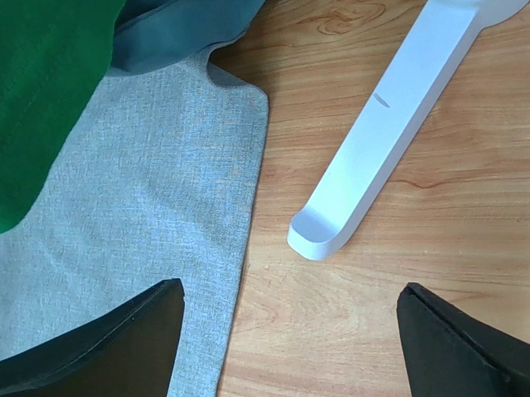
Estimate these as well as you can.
Robot, how far forward along the gripper's axis is the cloth at (139, 219) from your fingertips, in cm?
16.5 cm in the pointing direction.

Tell me the sideways offset of the cloth at (139, 219) relative to the end effector. (in cm)
Approximately 12.1 cm to the left.

